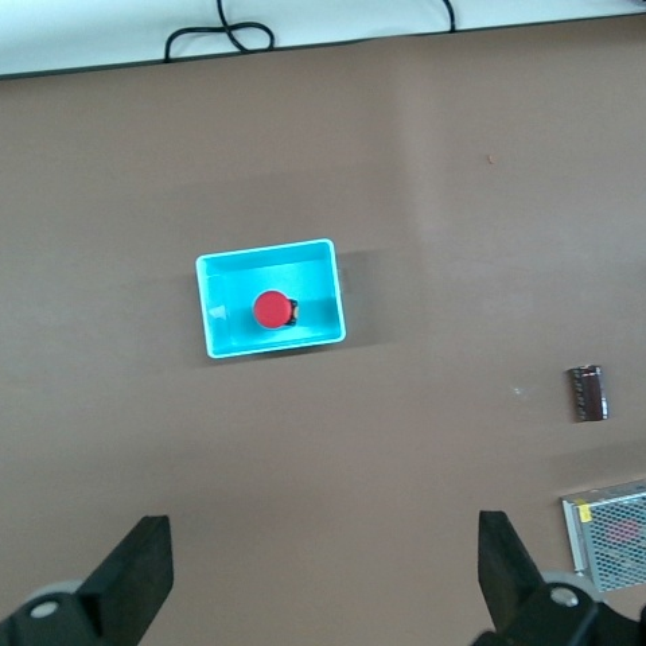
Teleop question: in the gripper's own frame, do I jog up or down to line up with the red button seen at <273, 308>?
up
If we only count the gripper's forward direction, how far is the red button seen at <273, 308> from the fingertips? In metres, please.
0.372 metres
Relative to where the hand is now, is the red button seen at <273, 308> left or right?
left
